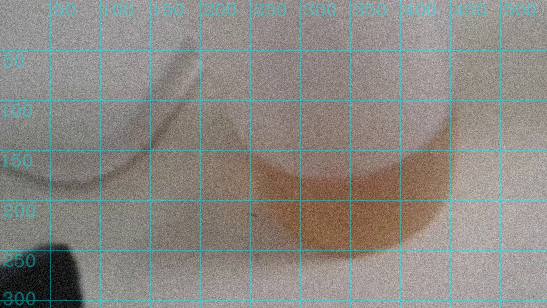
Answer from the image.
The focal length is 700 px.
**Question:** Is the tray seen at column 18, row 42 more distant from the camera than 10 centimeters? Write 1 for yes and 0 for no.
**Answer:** 1

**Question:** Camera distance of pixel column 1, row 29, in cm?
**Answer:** 32.6 centimeters.

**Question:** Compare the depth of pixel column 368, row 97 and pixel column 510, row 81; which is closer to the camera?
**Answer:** Pixel column 368, row 97.

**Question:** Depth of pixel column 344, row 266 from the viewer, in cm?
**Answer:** 24.0 centimeters.

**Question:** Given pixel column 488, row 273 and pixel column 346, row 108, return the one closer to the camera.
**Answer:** Pixel column 346, row 108.

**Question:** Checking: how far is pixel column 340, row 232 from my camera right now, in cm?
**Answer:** 22.2 centimeters.

